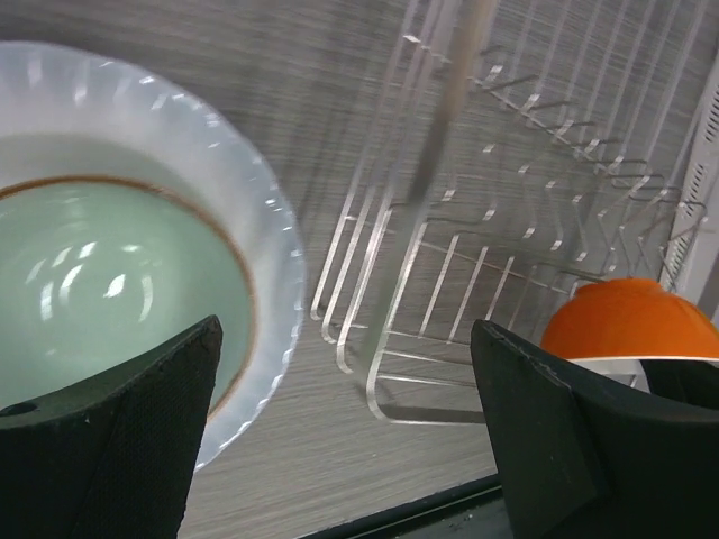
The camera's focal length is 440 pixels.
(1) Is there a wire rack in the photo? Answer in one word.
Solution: Yes
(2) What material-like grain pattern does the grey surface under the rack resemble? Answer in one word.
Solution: Wood
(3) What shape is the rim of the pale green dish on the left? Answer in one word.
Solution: Round
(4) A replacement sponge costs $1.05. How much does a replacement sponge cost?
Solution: $1.05
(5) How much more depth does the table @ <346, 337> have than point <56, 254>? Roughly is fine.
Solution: by 0.11 m
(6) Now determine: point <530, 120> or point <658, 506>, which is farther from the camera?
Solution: The more distant is point <530, 120>.
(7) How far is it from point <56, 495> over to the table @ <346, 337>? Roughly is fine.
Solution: Estimated: 0.25 m.
